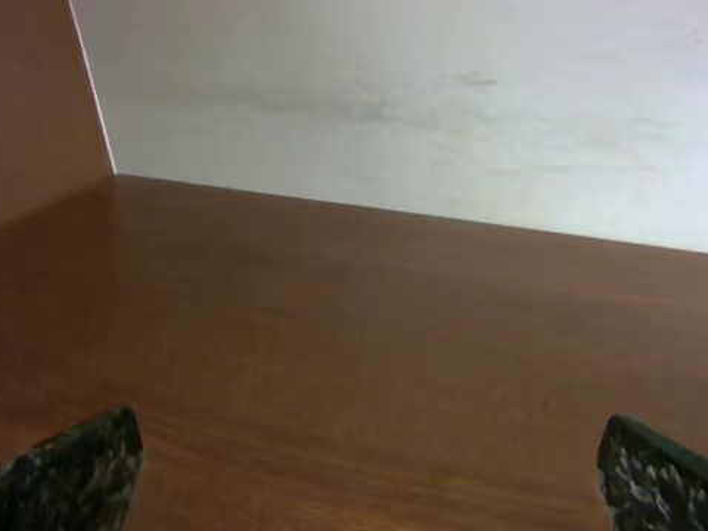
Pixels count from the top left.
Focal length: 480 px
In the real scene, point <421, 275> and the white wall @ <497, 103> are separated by 22.5cm, point to point.
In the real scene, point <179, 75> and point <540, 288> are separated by 52.8cm, point to point.
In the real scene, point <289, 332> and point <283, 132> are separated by 32.8cm, point to point.
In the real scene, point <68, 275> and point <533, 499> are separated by 46.0cm, point to point.
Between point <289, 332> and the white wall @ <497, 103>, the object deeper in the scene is the white wall @ <497, 103>.
